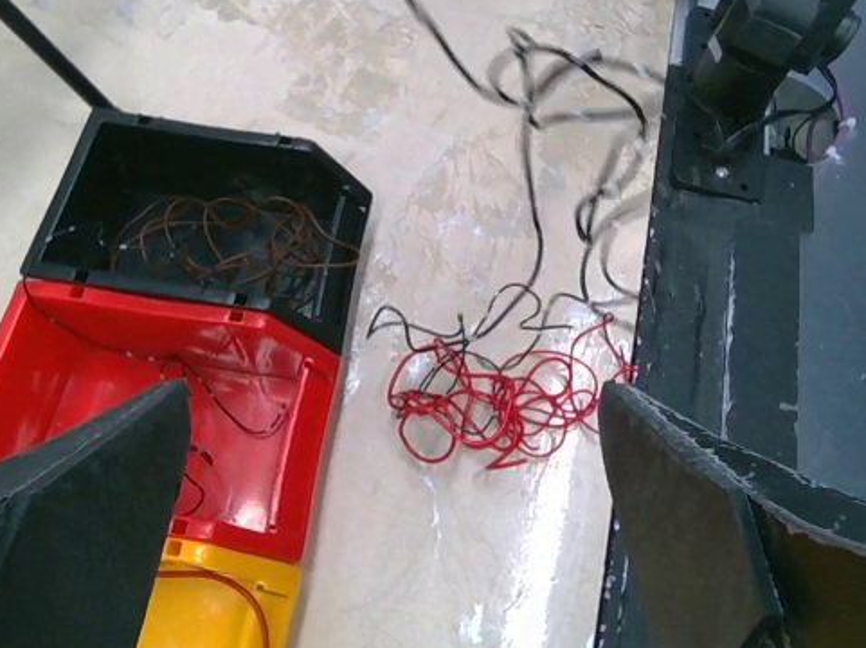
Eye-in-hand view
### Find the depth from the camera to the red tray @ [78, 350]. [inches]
It's 17.1 inches away.

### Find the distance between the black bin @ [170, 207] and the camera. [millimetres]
Maybe 490 millimetres.

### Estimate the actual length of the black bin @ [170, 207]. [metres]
About 0.182 metres, I think.

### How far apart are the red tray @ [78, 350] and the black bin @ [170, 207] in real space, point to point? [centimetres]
That's roughly 11.6 centimetres.

